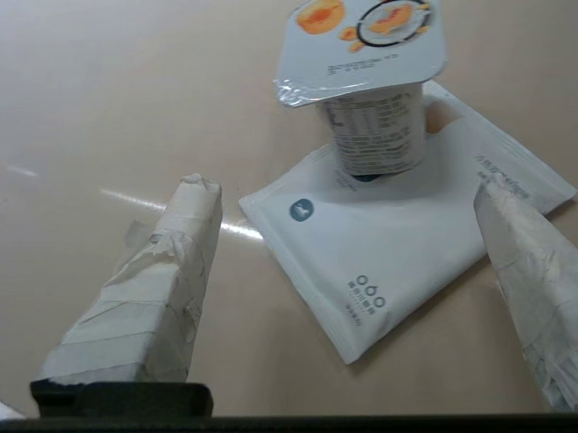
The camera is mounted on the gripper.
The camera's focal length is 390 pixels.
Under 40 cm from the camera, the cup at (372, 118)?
yes
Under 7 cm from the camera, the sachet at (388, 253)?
no
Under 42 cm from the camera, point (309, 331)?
yes
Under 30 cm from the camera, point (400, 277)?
yes
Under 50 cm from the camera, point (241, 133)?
yes
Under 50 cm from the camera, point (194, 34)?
yes
